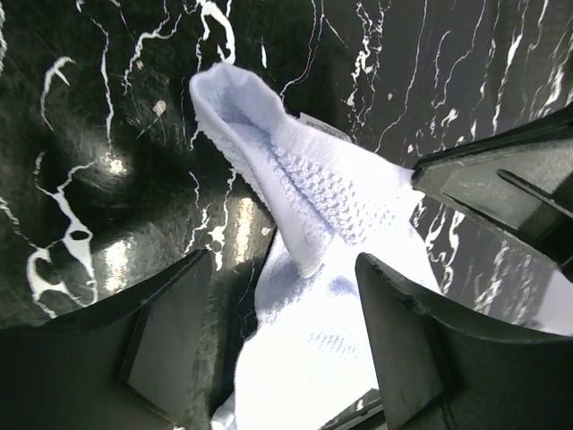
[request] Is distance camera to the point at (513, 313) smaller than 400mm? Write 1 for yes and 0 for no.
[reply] 0
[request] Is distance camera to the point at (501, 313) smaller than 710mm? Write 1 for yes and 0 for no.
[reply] 1
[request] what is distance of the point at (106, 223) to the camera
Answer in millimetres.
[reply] Close to 155mm.
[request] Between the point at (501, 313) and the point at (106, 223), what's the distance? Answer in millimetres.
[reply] Looks like 556mm.
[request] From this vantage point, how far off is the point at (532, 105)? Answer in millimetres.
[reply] Looks like 369mm.
